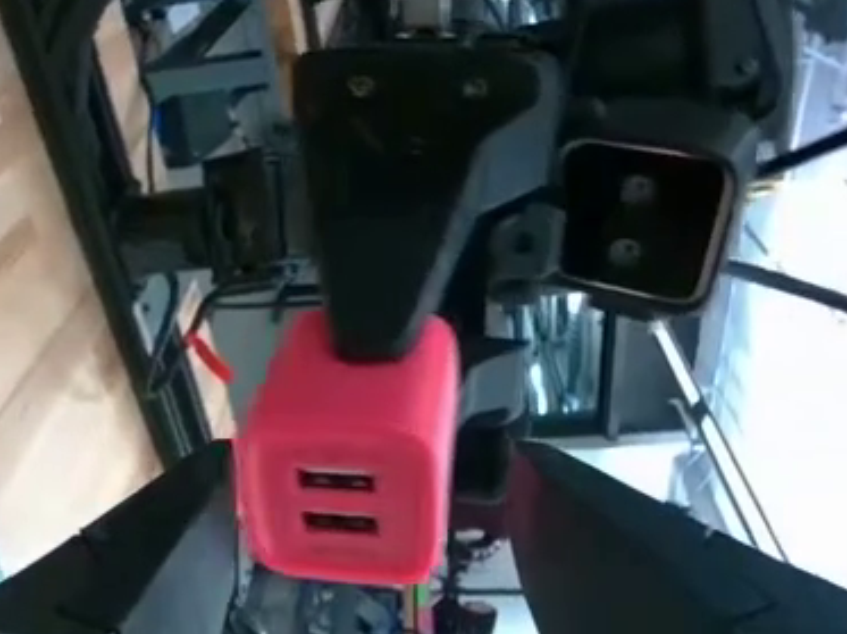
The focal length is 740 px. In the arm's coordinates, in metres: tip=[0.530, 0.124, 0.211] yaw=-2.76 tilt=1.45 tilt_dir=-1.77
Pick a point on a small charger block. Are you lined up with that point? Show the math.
Small charger block: at (348, 435)
Where the gripper would land if lowered straight down: (388, 477)
Gap right in the picture ≈ -0.003 m
Gap up in the picture ≈ 0.006 m
Picture right, in the arm's axes = (cos(yaw), sin(yaw)) = (cos(-2.76), sin(-2.76)) = (-0.928, -0.372)
Picture up, in the arm's axes = (-sin(yaw), cos(yaw)) = (0.372, -0.928)
Move = gap right · picture right + gap up · picture up = -0.003 · (-0.928, -0.372) + 0.006 · (0.372, -0.928) = (0.005, -0.004) m
New position = tip + move = (0.530, 0.124) + (0.005, -0.004) = (0.535, 0.120) m
Length of the move = √(0.005² + (-0.004)²) = 0.006 m
Lined up (within 0.02 m)? 0.006 < 0.02, so yes
